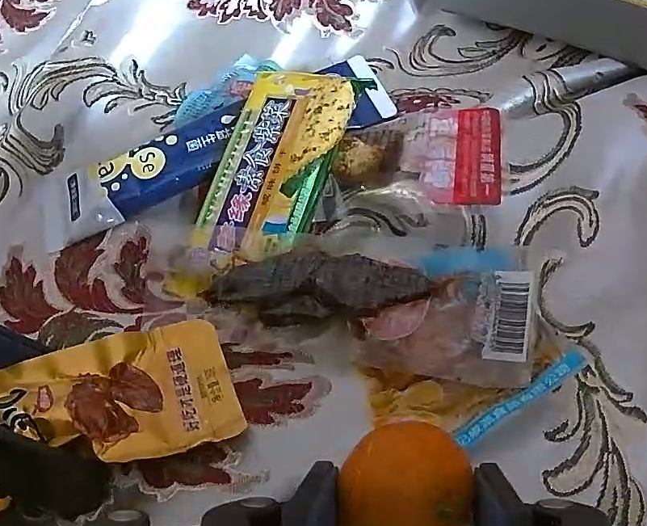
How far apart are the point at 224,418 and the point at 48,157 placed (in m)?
0.19

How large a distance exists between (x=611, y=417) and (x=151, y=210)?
0.709 ft

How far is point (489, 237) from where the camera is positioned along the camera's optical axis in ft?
0.76

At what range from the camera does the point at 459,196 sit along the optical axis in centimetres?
22.7

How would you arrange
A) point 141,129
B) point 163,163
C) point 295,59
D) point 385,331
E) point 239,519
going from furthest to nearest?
point 295,59, point 141,129, point 163,163, point 385,331, point 239,519

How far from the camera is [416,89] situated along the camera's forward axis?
0.32m

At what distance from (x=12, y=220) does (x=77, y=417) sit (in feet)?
0.45

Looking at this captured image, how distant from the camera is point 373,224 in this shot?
9.91 inches

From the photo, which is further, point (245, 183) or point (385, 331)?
point (245, 183)

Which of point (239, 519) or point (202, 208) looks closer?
point (239, 519)

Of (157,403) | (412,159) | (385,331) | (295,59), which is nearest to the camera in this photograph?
(157,403)

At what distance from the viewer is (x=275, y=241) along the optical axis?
0.23 meters

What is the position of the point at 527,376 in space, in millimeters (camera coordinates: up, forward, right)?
(-36, 182, 65)

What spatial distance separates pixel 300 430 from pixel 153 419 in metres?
0.04

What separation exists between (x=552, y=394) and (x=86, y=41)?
1.014ft

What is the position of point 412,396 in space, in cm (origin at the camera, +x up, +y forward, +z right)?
(-4.3, 19.1, 2.9)

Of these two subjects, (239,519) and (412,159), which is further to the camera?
(412,159)

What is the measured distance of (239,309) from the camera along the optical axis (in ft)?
0.74

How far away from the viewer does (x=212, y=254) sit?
24.1 cm

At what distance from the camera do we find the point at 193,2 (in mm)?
367

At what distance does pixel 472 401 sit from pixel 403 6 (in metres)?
0.28

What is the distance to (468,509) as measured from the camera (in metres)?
0.12

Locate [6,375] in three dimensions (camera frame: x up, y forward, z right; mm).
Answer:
(-34, 182, -109)
